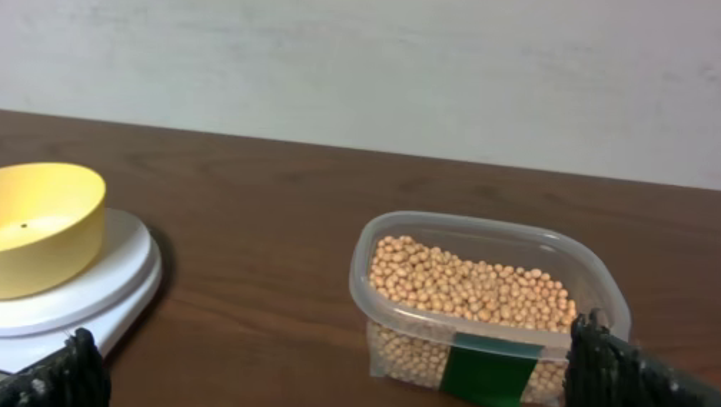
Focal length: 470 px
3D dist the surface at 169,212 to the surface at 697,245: 0.514 m
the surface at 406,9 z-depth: 0.522 m
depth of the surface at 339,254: 0.410 m
